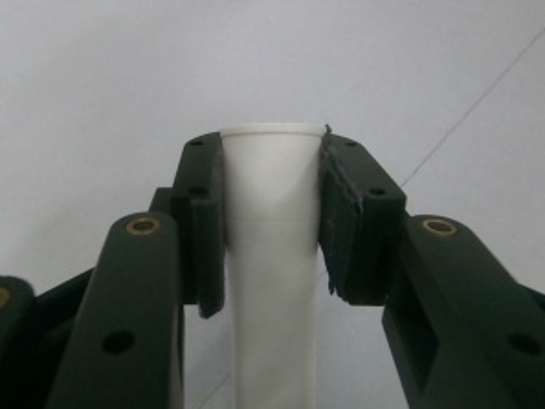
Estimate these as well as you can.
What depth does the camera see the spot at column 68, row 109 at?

15.9 cm.

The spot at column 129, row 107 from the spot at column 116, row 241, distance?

10.5 cm.

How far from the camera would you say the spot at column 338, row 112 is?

16.6 cm.

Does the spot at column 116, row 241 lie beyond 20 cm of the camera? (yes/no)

No.

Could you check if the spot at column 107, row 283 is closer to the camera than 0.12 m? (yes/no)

Yes.

